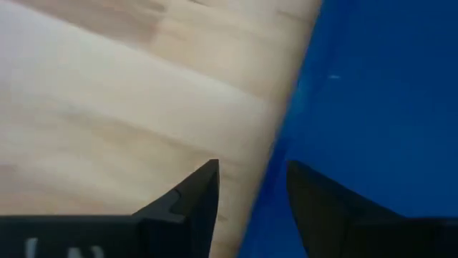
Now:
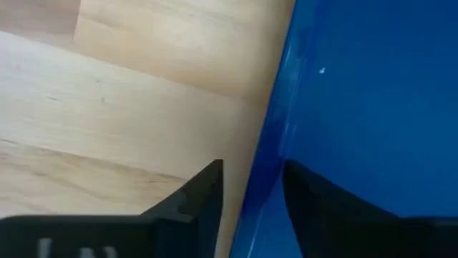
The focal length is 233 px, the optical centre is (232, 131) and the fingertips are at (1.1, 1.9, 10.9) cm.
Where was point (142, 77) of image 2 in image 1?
[194, 76]
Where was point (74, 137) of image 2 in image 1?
[138, 115]
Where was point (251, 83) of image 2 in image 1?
[276, 88]
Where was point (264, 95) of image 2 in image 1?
[285, 98]
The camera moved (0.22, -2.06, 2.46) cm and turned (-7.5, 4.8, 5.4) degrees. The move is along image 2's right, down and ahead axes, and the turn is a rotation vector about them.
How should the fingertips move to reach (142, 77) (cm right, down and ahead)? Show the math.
Same point in image 1: (194, 76)
Lens distortion: small
Corrected for the turn = (194, 76) rotated by (7.5, -4.8, -5.4) degrees = (165, 46)
Parallax in y = 46 - 77 = -31 px
Pixels from centre = 46 - 131 = -85 px
Depth = (focal length * move down - pixels from centre * move ahead) / parallax = (233 * (-2.06) - (-85) * 2.46) / (-31) = (-479.98 - (-209.1)) / (-31) = -270.88 / (-31) = 8.7 cm
Right of the camera = (x - centre x) * depth / focal length = (142 - 232) * 8.7 / 233 = -3.4 cm
Down from the camera = (y - centre y) * depth / focal length = (77 - 131) * 8.7 / 233 = -2.0 cm
Offset = (right, down, depth) - fingertips = (-3.4, -2.0, 8.7) - (1.1, 1.9, 10.9) = (-4.5, -3.9, -2.2) cm
Is that point where the fingertips would close? no
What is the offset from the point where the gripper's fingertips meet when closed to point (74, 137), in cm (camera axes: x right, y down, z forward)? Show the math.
Same point in image 1: (138, 115)
Lens distortion: small
Corrected for the turn = (138, 115) rotated by (7.5, -4.8, -5.4) degrees = (110, 93)
Parallax in y = 93 - 137 = -44 px
Pixels from centre = 93 - 131 = -38 px
Depth = (focal length * move down - pixels from centre * move ahead) / parallax = (233 * (-2.06) - (-38) * 2.46) / (-44) = (-479.98 - (-93.48)) / (-44) = -386.5 / (-44) = 8.8 cm
Right of the camera = (x - centre x) * depth / focal length = (74 - 232) * 8.8 / 233 = -6.0 cm
Down from the camera = (y - centre y) * depth / focal length = (137 - 131) * 8.8 / 233 = 0.2 cm
Offset = (right, down, depth) - fingertips = (-6.0, 0.2, 8.8) - (1.1, 1.9, 10.9) = (-7.1, -1.7, -2.1) cm
Is that point where the fingertips would close? no
